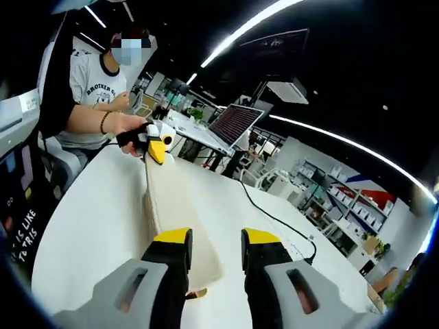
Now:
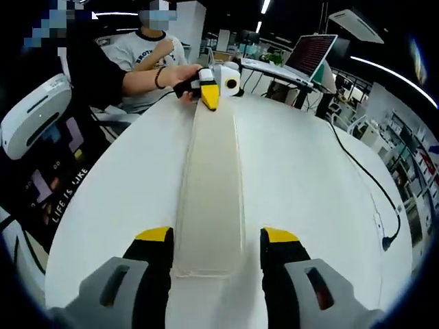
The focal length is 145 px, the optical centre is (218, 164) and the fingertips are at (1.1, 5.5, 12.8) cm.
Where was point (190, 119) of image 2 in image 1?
[133, 170]
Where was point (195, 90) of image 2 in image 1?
[142, 143]
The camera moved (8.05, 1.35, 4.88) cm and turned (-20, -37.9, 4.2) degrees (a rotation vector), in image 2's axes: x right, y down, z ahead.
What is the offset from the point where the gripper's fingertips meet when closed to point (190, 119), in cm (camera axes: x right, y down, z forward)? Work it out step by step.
Same point in image 1: (133, 170)
Lens distortion: too large to triangulate
Depth by eye ≈ 27.5 cm
Right of the camera ≈ -5.6 cm
Down from the camera ≈ -8.9 cm
Offset = (right, down, depth) − fingertips = (-5.6, -8.9, 27.5) − (1.1, 5.5, 12.8) = (-6.7, -14.4, 14.7) cm
If I closed now, would that point be between the fingertips? no
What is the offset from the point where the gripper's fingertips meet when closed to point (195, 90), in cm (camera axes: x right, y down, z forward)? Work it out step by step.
Same point in image 1: (142, 143)
Lens distortion: too large to triangulate
Depth by eye ≈ 25.7 cm
Right of the camera ≈ -4.4 cm
Down from the camera ≈ -14.7 cm
Offset = (right, down, depth) − fingertips = (-4.4, -14.7, 25.7) − (1.1, 5.5, 12.8) = (-5.5, -20.2, 12.9) cm
If I closed now, would that point be between the fingertips? no
